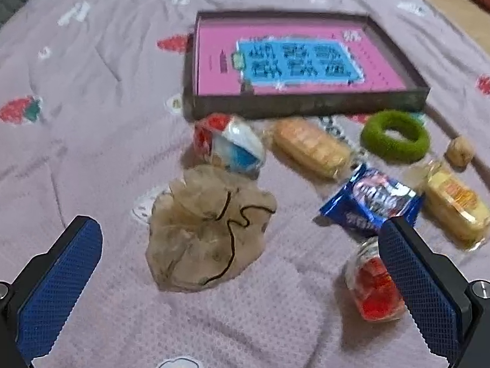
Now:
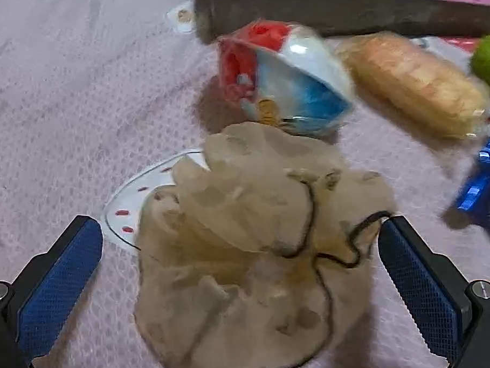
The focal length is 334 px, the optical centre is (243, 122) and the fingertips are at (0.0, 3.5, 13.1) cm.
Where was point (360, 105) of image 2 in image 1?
[274, 159]
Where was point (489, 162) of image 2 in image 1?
[345, 190]
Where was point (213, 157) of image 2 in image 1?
[188, 179]
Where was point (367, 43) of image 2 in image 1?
[280, 124]
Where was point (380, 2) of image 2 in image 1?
[303, 96]
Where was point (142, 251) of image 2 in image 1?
[153, 219]
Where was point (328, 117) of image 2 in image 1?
[247, 165]
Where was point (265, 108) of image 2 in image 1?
[215, 159]
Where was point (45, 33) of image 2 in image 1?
[85, 104]
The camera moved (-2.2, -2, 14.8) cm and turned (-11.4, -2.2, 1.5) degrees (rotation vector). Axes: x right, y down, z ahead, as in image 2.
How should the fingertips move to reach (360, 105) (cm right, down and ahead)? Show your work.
In image 1: (274, 159)
Lens distortion: small
Without the rotation = (274, 159) rotated by (11.4, 2.2, -1.5) degrees = (287, 91)
Parallax in x = 287 − 360 = -73 px
Pixels from centre = 287 − 243 = 44 px
Depth = (focal length × move right − pixels from centre × move ahead) / parallax = (334 × (-2.2) − 44 × 14.8) / (-73) = (-734.8 − 651.2) / (-73) = -1386 / (-73) = 19.0 cm
Right of the camera ≈ 7.0 cm
Down from the camera ≈ -1.0 cm
From the fingertips = (right, down, depth) − fingertips = (7.0, -1.0, 19.0) − (0.0, 3.5, 13.1) = (7.0, -4.5, 5.9) cm
Would the fingertips close on that exact spot? no
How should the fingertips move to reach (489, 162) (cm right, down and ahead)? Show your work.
In image 1: (345, 190)
Lens distortion: too large to triangulate
Estimated depth ≈ 12.8 cm
Right of the camera ≈ 11.9 cm
Down from the camera ≈ 1.9 cm
From the fingertips = (right, down, depth) − fingertips = (11.9, 1.9, 12.8) − (0.0, 3.5, 13.1) = (11.9, -1.6, -0.3) cm
Would the fingertips close on that exact spot? no
